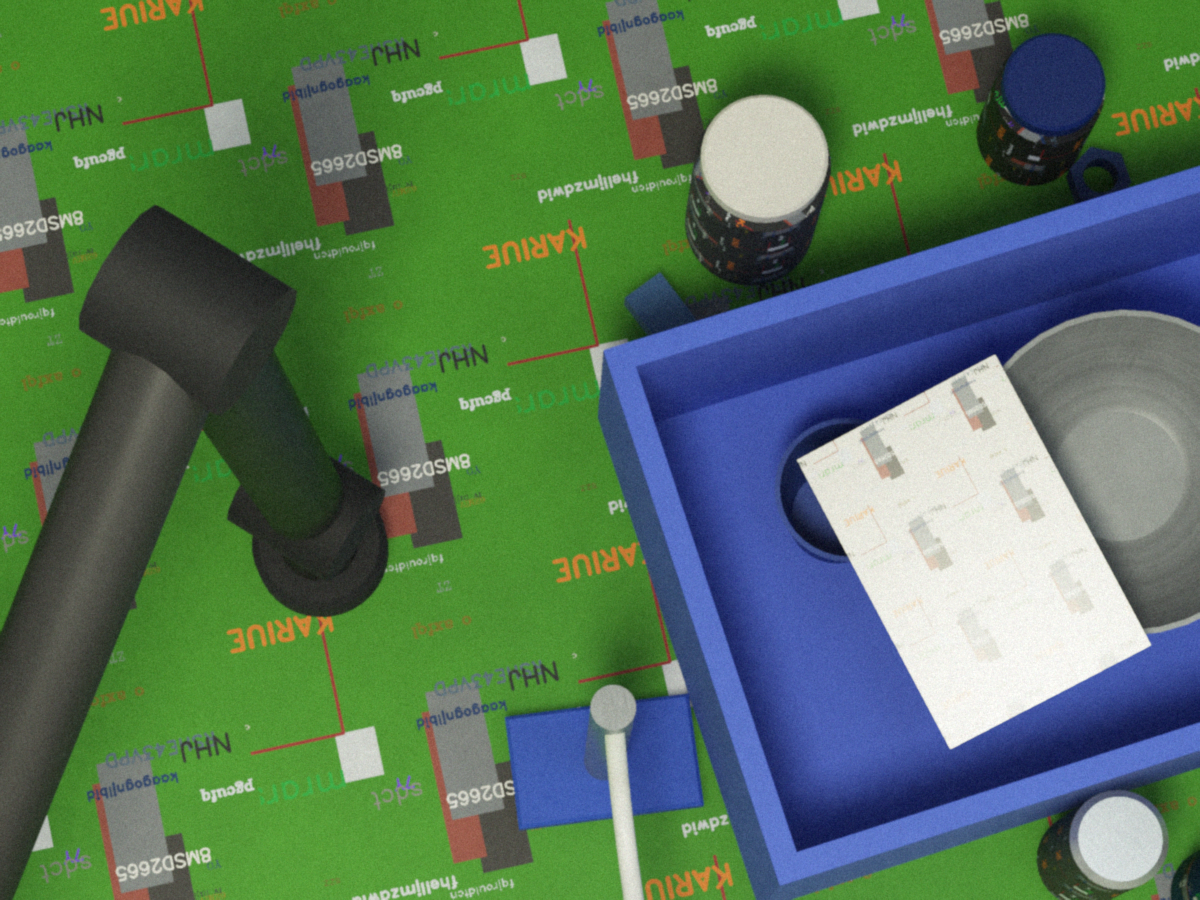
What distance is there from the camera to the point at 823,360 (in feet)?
6.63

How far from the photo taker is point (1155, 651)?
201.8 cm

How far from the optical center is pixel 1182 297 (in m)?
2.06

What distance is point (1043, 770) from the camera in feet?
6.57

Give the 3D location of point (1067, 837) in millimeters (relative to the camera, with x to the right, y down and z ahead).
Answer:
(250, 208, 1876)

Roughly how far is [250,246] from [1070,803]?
0.58 m

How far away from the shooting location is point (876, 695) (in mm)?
2010

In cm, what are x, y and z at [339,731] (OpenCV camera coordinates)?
(-14.9, 16.1, 200.3)

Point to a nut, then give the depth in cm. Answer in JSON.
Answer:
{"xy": [1097, 160], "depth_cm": 206.6}

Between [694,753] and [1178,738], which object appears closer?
[1178,738]

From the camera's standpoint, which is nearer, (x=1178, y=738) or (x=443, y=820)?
(x=1178, y=738)

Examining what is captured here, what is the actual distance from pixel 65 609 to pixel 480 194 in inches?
28.79

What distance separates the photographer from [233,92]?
2.08 m

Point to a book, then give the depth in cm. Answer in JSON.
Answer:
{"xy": [973, 552], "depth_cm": 188.7}

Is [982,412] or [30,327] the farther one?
[30,327]

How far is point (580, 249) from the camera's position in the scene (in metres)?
2.06

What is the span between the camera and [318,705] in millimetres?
2006

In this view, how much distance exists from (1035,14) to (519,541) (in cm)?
44.5

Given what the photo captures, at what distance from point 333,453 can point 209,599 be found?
11.1 centimetres
